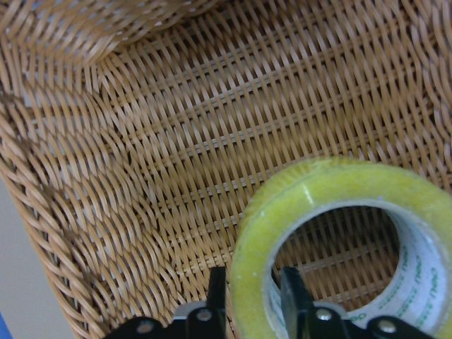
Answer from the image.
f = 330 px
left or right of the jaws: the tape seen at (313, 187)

right

